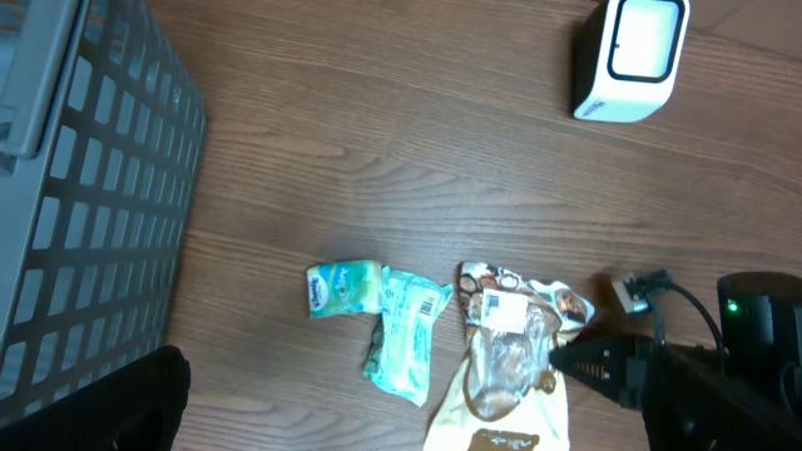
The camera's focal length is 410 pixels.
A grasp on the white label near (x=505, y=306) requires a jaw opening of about 4.6 centimeters.
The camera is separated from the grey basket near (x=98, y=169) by 24.8 centimeters.
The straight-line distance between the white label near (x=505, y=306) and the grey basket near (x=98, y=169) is 38.1 centimeters.
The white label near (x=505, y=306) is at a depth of 44.8 centimeters.
